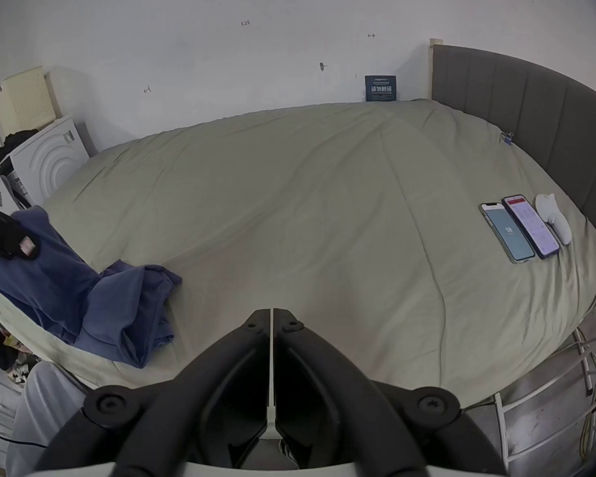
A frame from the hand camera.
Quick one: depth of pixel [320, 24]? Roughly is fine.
around 77 centimeters
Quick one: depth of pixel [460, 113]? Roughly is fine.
around 68 centimeters
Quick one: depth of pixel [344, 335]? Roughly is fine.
around 26 centimeters
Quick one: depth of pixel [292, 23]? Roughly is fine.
around 77 centimeters
